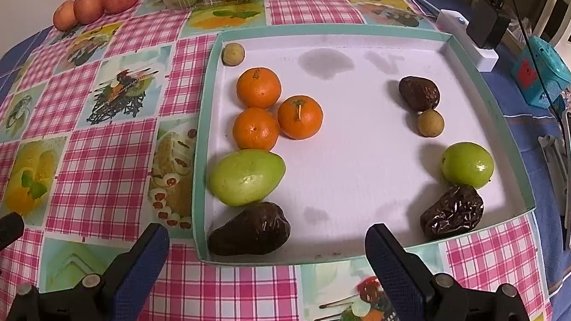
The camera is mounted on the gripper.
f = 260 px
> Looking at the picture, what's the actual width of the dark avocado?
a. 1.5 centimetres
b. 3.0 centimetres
b. 3.0 centimetres
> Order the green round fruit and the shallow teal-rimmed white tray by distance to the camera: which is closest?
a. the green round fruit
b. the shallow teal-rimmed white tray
a. the green round fruit
